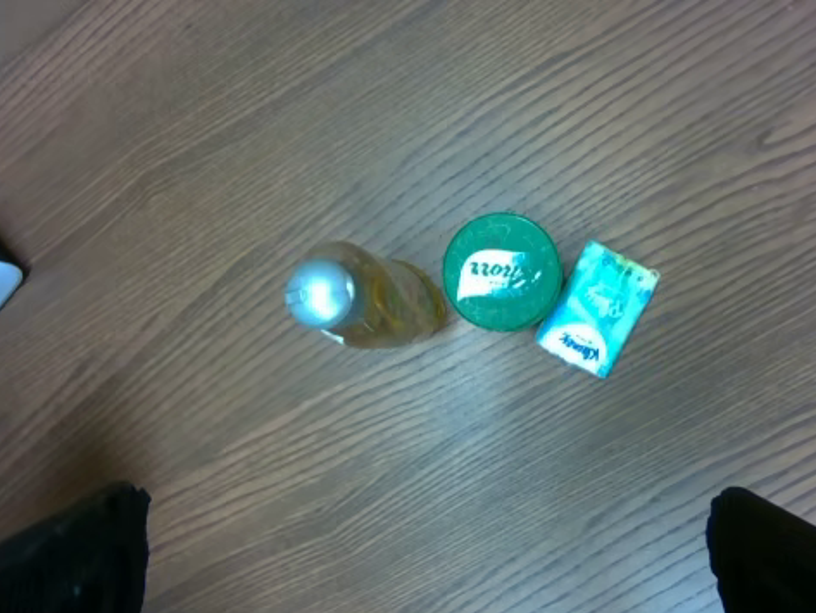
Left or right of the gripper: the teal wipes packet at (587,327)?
Right, judging by the image.

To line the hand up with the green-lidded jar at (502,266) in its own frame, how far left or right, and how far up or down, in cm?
It's 3.1 cm to the right and 3.3 cm down.

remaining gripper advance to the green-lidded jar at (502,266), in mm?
Still 210 mm.

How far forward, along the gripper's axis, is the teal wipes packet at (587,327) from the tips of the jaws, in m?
0.244 m.

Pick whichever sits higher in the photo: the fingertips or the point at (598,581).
In the photo, the fingertips appear higher than the point at (598,581).

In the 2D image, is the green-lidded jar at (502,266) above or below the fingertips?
In the 2D image, the green-lidded jar at (502,266) is above the fingertips.

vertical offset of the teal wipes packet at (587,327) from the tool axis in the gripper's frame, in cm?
You'd move 8.5 cm down.

